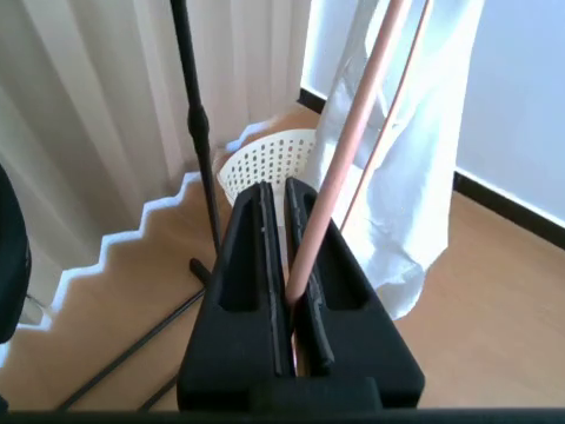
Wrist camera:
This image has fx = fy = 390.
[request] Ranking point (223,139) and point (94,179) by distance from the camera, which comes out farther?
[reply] Point (223,139).
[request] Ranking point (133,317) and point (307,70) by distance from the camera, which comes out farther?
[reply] Point (307,70).
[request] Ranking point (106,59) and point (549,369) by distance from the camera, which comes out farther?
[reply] Point (549,369).
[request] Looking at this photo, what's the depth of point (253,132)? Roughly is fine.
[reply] 1.7m.
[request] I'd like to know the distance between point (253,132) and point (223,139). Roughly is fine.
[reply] 0.2m.
